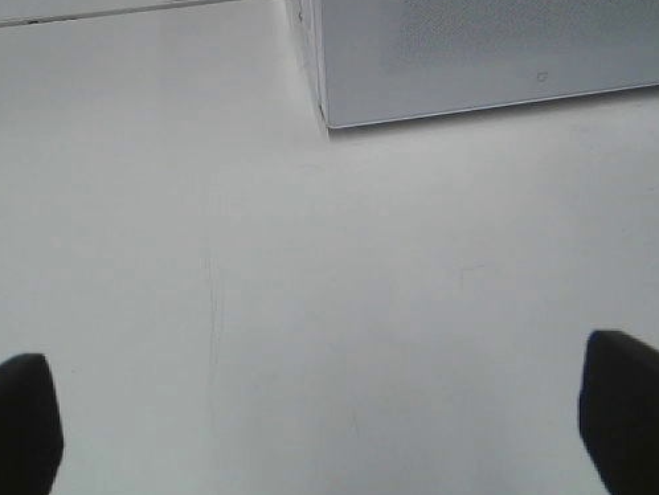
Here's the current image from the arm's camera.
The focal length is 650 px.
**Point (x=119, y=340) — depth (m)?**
0.427 m

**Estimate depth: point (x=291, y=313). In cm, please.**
43.2 cm

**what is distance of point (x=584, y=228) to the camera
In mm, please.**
459 mm

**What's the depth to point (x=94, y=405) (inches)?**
15.7 in

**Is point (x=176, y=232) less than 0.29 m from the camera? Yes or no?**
No

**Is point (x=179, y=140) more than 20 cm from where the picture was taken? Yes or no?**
Yes

